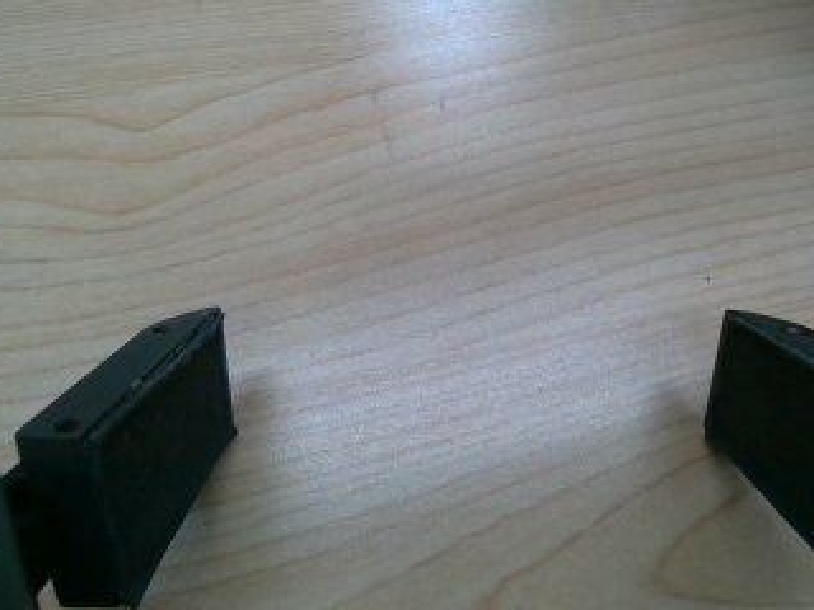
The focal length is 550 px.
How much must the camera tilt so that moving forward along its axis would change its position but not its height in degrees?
63
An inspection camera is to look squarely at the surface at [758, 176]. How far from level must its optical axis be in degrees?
90
